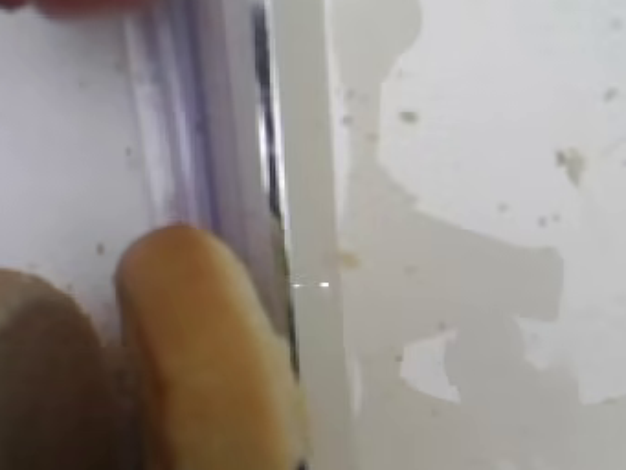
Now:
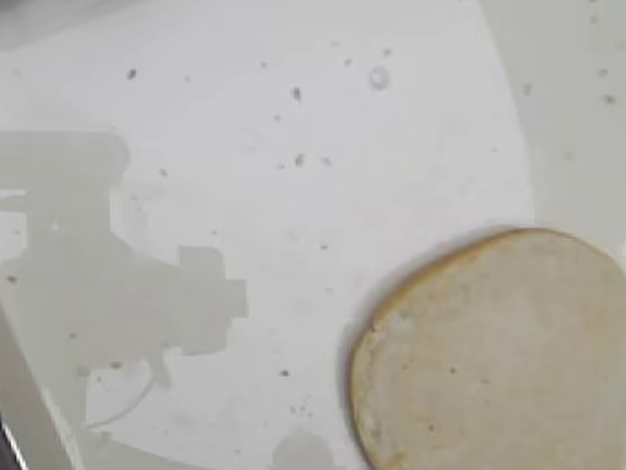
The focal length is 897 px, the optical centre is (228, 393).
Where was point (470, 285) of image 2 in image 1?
out of view
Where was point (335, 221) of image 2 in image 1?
out of view
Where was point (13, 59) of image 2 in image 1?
out of view
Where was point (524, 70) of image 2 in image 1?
out of view
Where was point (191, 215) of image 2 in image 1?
out of view
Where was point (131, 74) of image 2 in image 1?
out of view
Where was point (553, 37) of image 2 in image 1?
out of view
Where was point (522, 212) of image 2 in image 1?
out of view
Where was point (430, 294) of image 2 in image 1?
out of view
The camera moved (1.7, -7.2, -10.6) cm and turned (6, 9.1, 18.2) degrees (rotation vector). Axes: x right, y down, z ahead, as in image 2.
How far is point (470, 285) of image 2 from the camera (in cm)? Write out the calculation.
Same point in image 1: out of view, so can't triangulate
Depth by eye: about 24.8 cm
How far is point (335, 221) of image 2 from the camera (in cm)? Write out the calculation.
Same point in image 1: out of view, so can't triangulate
Depth by eye: about 24.8 cm
